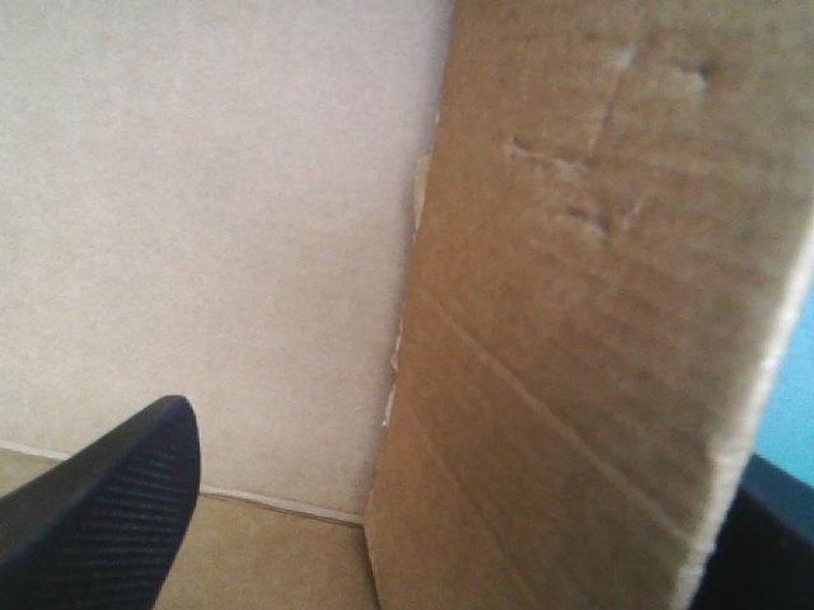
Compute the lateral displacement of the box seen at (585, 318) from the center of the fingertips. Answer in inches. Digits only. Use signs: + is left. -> -1.0
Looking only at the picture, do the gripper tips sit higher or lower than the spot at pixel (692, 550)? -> higher
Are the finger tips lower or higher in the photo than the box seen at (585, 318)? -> lower
